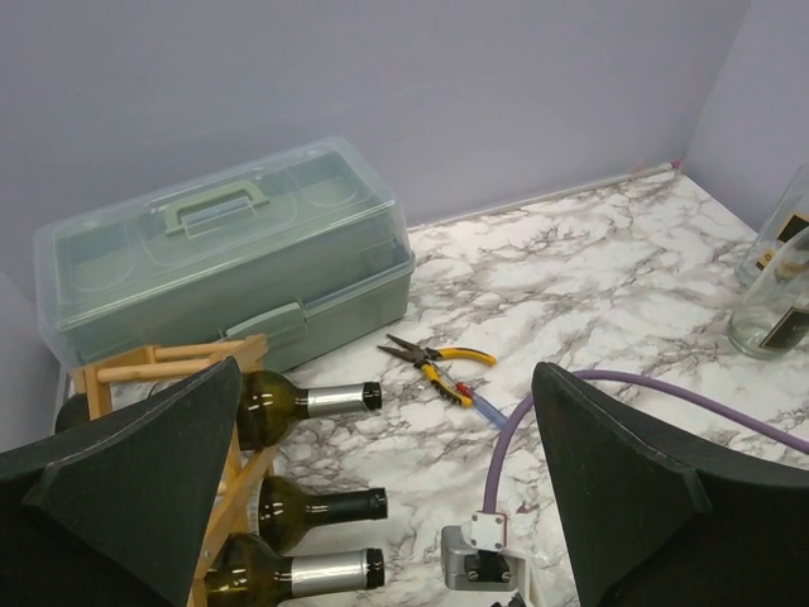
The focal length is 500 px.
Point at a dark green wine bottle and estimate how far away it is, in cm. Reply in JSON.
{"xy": [273, 404], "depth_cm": 45.7}
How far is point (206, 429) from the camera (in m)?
0.124
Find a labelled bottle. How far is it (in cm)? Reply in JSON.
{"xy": [767, 325], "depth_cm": 62.8}
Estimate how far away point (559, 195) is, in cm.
92.6
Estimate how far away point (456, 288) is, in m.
0.776
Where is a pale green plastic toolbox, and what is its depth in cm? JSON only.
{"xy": [285, 247], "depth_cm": 54.9}
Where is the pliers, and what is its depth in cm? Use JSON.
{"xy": [422, 357], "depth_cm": 68.0}
